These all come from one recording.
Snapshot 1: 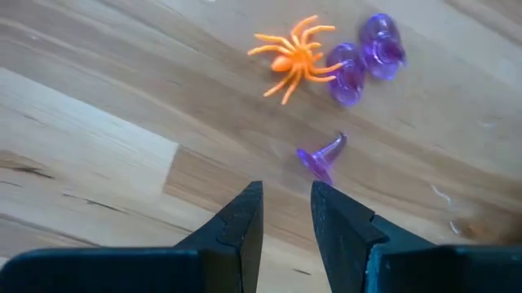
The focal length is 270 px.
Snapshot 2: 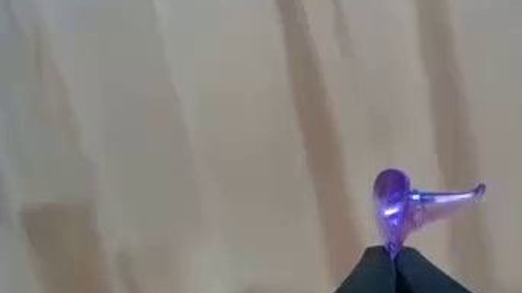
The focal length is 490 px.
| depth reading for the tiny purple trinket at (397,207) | 106 millimetres |
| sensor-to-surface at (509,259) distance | 147 millimetres |
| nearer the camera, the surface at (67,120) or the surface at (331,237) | The surface at (331,237) |
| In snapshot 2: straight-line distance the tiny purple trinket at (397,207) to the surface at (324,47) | 71 millimetres |
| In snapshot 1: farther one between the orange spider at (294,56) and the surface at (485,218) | The surface at (485,218) |
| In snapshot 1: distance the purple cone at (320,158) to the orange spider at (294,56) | 50 millimetres |
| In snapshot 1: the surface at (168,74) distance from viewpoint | 112 millimetres |
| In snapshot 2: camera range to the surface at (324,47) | 160 millimetres |
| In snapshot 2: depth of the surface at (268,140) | 174 millimetres |
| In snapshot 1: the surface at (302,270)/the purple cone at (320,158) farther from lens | The surface at (302,270) |
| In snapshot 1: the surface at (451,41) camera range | 100 millimetres |
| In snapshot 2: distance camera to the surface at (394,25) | 150 millimetres |
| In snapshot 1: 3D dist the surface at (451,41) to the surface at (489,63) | 19 millimetres |
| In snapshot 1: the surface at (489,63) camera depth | 103 millimetres |
